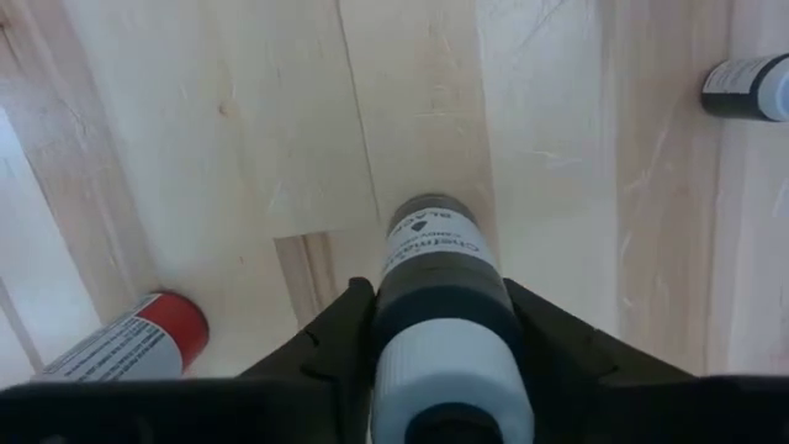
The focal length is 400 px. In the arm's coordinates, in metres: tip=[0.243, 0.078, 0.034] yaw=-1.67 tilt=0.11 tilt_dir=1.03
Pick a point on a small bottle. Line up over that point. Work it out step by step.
Small bottle: pixel (746, 85)
Spot straight below the gripper: (434, 292)
Offset right in the picture ≈ 0.087 m
Offset up in the picture ≈ 0.054 m
Picture right, in the arm's axes = (cos(yaw), sin(yaw)) = (cos(-1.67), sin(-1.67)) = (-0.099, -0.995)
Picture up, in the arm's axes = (-sin(yaw), cos(yaw)) = (0.995, -0.099)
Move = offset right × picture right + offset up × picture up = 0.087 × (-0.099, -0.995) + 0.054 × (0.995, -0.099) = (0.045, -0.092) m
Target = tip + move = (0.243, 0.078) + (0.045, -0.092) = (0.288, -0.014) m
Distance to move = √(0.045² + (-0.092)²) = 0.102 m
Lined up before moving (within 0.02 m)? 0.102 ≥ 0.02, so no
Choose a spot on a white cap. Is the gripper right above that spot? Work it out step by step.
White cap: pixel (448, 361)
Spot straight below the gripper: (434, 292)
Offset right in the picture ≈ 0.002 m
Offset up in the picture ≈ 0.012 m (measured in the arm's xy plane; from this camera angle, the point appears below the landing spot)
Picture right, in the arm's axes = (cos(yaw), sin(yaw)) = (cos(-1.67), sin(-1.67)) = (-0.099, -0.995)
Picture up, in the arm's axes = (-sin(yaw), cos(yaw)) = (0.995, -0.099)
Move = offset right × picture right + offset up × picture up = 0.002 × (-0.099, -0.995) + 0.012 × (0.995, -0.099) = (0.012, -0.003) m
Target = tip + move = (0.243, 0.078) + (0.012, -0.003) = (0.255, 0.075) m
Distance to move = √(0.012² + (-0.003)²) = 0.012 m
Lined up (within 0.02 m)? 0.012 < 0.02, so yes
